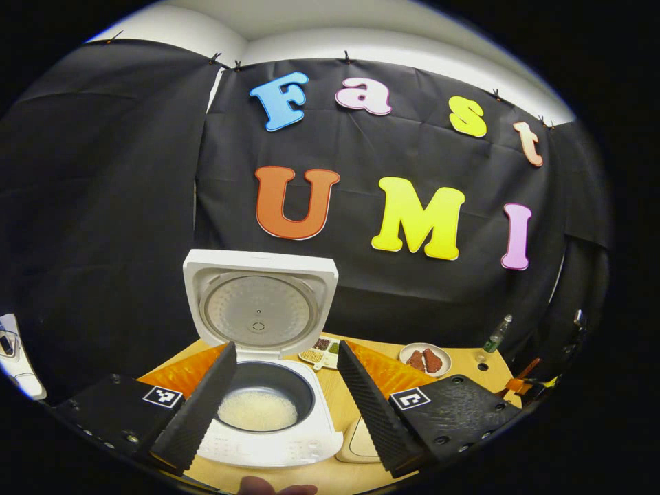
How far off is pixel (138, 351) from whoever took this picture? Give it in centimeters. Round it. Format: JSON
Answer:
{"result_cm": 51}
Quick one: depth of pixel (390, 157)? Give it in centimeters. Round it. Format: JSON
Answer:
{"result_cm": 69}
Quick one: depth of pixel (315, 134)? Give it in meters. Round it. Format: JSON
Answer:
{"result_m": 0.70}
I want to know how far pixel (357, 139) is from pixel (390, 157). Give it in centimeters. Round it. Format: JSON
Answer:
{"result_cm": 14}
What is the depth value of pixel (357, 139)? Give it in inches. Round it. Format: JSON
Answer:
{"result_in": 27}
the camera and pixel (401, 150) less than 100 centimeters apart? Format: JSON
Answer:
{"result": true}
